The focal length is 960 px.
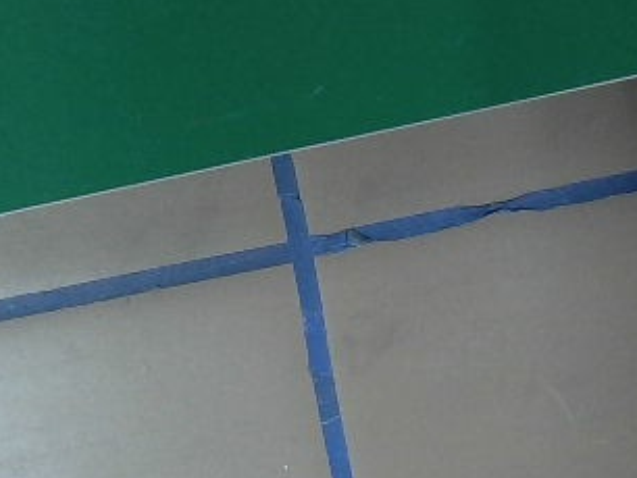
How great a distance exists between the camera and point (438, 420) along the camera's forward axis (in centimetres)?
46.5

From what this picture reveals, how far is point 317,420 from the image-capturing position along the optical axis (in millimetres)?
459

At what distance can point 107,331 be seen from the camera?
1.454ft

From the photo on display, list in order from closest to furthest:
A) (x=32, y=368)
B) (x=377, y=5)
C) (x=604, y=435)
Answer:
(x=377, y=5) < (x=32, y=368) < (x=604, y=435)

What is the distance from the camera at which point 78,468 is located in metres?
0.45

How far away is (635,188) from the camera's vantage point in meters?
0.46

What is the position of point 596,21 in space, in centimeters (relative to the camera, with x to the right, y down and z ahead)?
(10.4, -8.1, 37.5)

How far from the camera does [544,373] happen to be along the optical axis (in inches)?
18.38

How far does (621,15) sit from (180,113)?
6.68 inches

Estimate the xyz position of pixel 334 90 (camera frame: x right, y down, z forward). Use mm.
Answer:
(6, -56, 369)

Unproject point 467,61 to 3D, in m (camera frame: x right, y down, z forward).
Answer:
(0.056, -0.066, 0.372)

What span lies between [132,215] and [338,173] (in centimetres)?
9.6

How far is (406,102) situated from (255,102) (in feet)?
0.19

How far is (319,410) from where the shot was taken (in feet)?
1.50

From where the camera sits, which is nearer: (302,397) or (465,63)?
(465,63)

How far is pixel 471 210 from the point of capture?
45.3 centimetres

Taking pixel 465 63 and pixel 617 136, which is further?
pixel 617 136

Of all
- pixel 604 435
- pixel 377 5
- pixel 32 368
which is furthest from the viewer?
pixel 604 435

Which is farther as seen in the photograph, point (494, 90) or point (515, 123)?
point (515, 123)

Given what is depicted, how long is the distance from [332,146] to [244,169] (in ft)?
0.13

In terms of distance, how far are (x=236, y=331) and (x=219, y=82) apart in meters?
0.13

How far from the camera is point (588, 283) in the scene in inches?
18.23

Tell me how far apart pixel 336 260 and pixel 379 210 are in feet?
0.10
